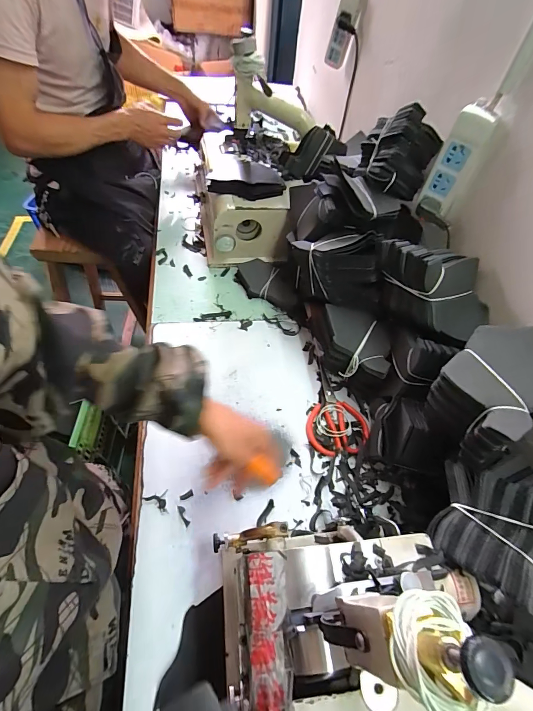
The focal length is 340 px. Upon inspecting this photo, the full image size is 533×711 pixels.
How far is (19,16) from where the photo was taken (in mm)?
562

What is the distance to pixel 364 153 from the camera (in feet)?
2.086

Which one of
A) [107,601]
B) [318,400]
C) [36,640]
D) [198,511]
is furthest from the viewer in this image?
[318,400]

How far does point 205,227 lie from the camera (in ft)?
2.890

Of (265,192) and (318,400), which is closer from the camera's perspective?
(318,400)

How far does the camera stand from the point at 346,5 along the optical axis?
0.866 metres

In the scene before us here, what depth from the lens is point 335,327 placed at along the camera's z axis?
1.980 feet

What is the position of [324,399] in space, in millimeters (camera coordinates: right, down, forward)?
(108, 82, 636)

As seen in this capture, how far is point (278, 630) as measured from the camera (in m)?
0.335

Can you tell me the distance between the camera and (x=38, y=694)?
0.850 ft

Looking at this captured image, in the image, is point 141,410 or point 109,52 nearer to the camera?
point 141,410

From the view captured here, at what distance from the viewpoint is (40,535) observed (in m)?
0.295

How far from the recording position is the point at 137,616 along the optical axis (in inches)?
17.40

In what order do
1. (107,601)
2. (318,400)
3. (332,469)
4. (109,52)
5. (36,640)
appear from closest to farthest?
(36,640), (107,601), (332,469), (318,400), (109,52)

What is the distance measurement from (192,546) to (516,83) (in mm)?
775

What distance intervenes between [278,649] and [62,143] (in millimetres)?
924

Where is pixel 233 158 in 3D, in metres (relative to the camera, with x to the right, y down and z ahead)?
(-0.077, -0.469, 0.817)

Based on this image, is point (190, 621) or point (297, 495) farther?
point (297, 495)

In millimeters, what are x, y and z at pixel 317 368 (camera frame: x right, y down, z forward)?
(102, 24, 677)

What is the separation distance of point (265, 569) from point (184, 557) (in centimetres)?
17.1

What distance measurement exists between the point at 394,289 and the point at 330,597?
1.406 ft

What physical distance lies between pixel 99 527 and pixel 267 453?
0.681ft

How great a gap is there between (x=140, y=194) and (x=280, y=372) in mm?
633
